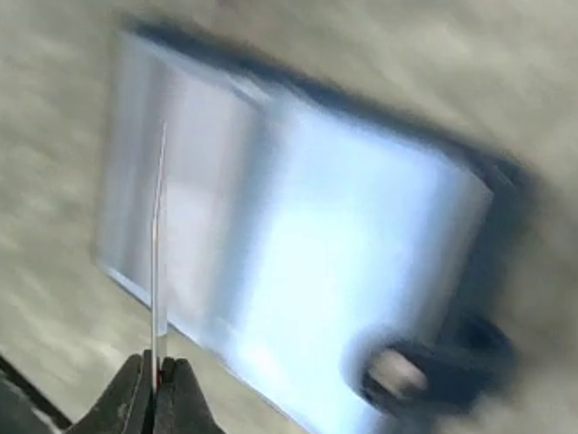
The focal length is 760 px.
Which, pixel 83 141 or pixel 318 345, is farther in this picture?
pixel 83 141

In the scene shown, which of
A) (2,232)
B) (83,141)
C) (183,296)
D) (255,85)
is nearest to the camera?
(255,85)

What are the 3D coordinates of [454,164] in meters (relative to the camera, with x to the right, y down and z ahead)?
(0.041, -0.013, 0.204)

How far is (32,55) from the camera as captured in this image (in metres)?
0.34

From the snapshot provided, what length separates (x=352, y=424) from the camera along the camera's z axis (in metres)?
0.23

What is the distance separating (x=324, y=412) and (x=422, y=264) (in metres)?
0.06

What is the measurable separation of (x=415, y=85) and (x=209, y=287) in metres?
0.10

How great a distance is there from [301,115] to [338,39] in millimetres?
24

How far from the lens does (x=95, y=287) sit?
0.33 metres

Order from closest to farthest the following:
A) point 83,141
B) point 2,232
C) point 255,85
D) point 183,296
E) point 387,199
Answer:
point 387,199
point 255,85
point 183,296
point 83,141
point 2,232

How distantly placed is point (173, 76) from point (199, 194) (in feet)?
0.14

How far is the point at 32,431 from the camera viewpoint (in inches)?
14.86

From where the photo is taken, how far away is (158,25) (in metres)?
0.28

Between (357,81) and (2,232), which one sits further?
(2,232)

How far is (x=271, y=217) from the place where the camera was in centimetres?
24.4

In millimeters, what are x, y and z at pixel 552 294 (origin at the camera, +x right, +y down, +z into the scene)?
(65, 20, 201)

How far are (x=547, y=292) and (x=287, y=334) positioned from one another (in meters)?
0.08

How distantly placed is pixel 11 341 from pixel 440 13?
0.914 ft

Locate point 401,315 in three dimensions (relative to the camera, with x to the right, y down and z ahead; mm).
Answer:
(30, 28, 216)

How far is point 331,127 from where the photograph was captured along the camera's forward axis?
22.8cm

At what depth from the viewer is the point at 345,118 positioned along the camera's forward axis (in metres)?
0.23

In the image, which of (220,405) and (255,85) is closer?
(255,85)

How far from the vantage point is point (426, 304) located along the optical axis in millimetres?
211
